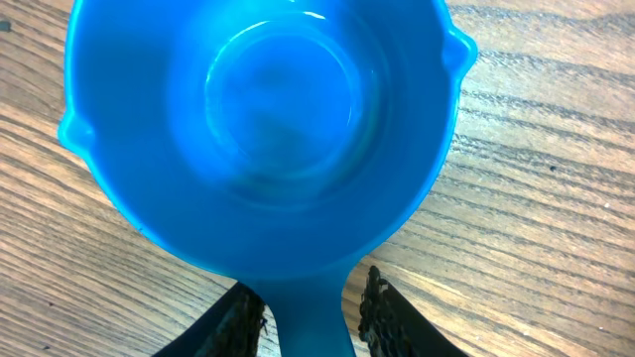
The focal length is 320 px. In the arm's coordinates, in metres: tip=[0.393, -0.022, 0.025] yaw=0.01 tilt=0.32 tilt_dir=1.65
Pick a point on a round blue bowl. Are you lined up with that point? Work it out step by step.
Round blue bowl: pixel (256, 125)
Going straight down, the gripper lands at: (315, 293)
Offset right in the image ≈ -0.023 m
Offset up in the image ≈ 0.049 m
Image right, in the arm's axes = (cos(yaw), sin(yaw)) = (cos(0.01), sin(0.01)) = (1.000, 0.010)
Image up, in the arm's axes = (-sin(yaw), cos(yaw)) = (-0.010, 1.000)
Move = offset right · image right + offset up · image up = -0.023 · (1.000, 0.010) + 0.049 · (-0.010, 1.000) = (-0.023, 0.049) m
New position = tip + move = (0.393, -0.022) + (-0.023, 0.049) = (0.370, 0.027) m
Length of the move = √((-0.023)² + 0.049²) = 0.054 m
Lined up (within 0.02 m)? 0.054 ≥ 0.02, so no
